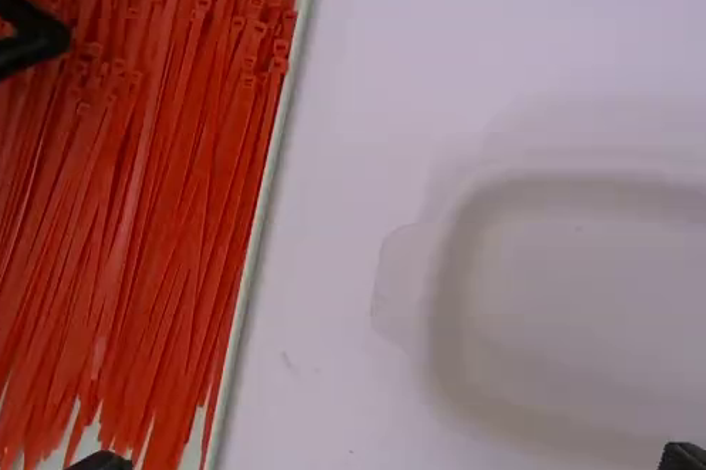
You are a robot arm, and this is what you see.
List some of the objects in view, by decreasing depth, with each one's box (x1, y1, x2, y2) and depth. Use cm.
- red zip tie: [47, 60, 139, 413]; 34.7 cm
- red zip tie: [57, 72, 143, 466]; 34.2 cm
- red zip tie: [280, 11, 297, 47]; 32.8 cm

